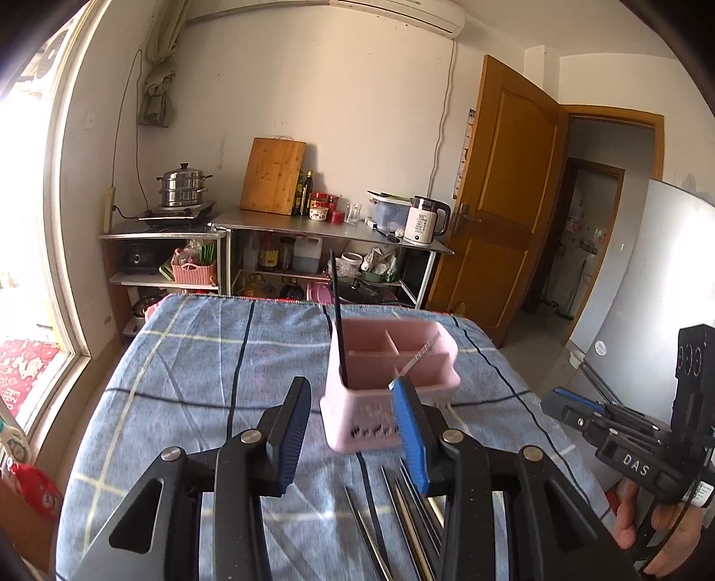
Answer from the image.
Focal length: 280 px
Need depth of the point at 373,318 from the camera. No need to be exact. about 34 centimeters
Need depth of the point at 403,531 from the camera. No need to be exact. about 22 centimeters
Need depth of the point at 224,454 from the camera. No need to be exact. about 7 centimeters
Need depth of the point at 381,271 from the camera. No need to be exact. about 167 centimeters
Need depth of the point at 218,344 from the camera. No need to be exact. about 44 centimeters
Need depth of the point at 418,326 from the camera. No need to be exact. about 36 centimeters
